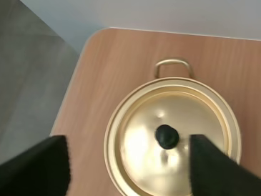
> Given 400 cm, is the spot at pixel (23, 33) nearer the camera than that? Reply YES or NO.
YES.
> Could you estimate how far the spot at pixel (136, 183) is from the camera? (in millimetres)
350
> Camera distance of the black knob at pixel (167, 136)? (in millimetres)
325
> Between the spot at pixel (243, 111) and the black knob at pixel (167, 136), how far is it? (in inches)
5.8
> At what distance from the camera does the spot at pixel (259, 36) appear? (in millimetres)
422
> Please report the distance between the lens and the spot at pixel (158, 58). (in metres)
0.480
